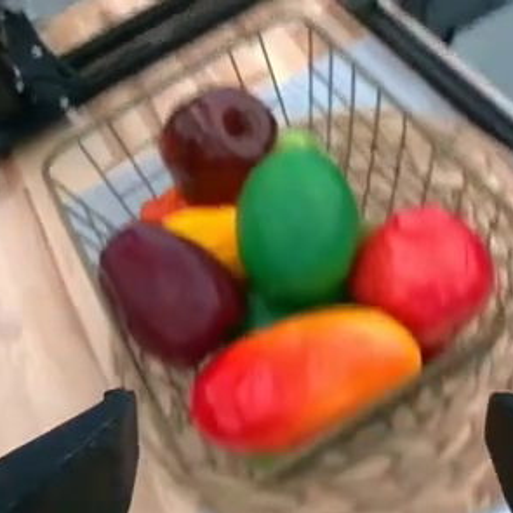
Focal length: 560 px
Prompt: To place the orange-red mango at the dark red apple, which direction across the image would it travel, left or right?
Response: left

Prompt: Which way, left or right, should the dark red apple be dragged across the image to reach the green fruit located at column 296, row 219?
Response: right

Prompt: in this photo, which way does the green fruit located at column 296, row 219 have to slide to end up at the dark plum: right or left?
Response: left

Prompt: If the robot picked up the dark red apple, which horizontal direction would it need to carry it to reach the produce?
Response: right

